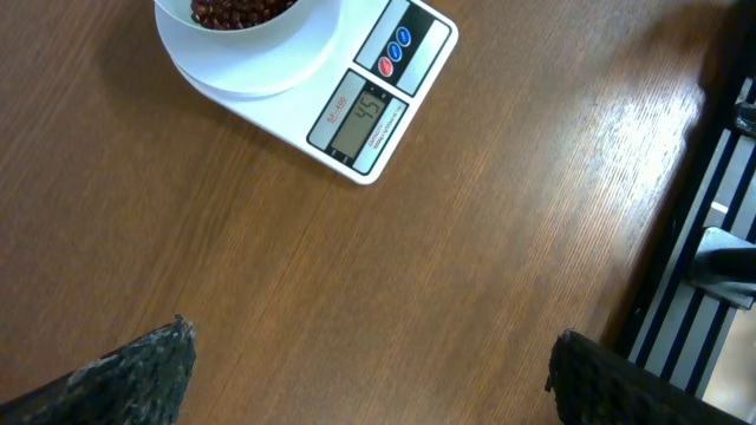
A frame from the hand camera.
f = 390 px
> Is the pointing axis of your fingers within 0.02 m of the scale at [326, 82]?
no
> How much further along its pointing direction must the tool tip go to reach the level of the scale?
0.24 m forward.
> Do you know how far the fingertips are from the display?
Distance is 0.24 m.
